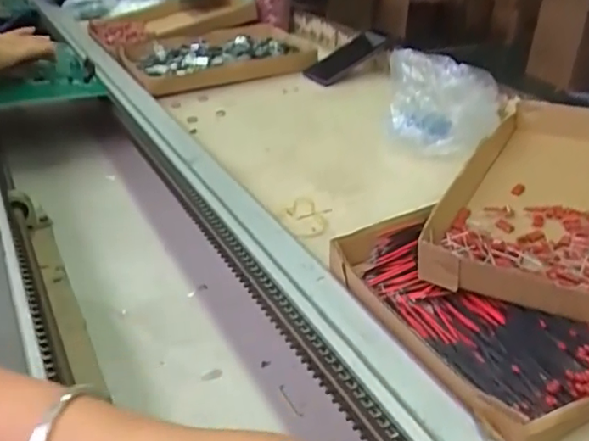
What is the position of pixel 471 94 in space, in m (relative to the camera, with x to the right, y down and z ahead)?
(0.205, -0.146, 0.681)

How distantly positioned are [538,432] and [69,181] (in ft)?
2.99

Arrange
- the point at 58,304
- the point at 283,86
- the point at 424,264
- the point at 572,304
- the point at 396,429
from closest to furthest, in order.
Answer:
1. the point at 396,429
2. the point at 572,304
3. the point at 424,264
4. the point at 58,304
5. the point at 283,86

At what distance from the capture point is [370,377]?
0.41 metres

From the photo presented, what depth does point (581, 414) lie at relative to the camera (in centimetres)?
36.1

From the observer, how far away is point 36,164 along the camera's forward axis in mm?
1089

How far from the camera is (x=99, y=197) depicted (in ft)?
3.25

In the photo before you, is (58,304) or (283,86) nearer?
(58,304)

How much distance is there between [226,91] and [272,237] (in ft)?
1.74

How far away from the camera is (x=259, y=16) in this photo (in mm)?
1270

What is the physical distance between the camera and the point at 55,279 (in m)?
0.72

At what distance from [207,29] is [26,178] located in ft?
1.57

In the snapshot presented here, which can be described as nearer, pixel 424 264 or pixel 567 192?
pixel 424 264

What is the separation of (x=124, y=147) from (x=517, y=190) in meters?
0.74

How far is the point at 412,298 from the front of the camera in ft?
1.58

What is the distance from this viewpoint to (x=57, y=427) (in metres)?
0.22

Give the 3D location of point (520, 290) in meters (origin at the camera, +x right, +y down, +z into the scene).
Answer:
(0.166, 0.051, 0.431)

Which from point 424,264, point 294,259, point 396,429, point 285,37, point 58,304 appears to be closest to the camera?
point 396,429

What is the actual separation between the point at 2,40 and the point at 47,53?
87mm

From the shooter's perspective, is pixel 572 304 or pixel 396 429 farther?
pixel 572 304

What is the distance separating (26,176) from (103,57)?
368mm

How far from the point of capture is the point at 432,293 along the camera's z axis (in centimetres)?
48.2

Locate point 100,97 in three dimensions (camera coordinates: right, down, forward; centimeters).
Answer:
(-34.0, -21.6, 103.2)
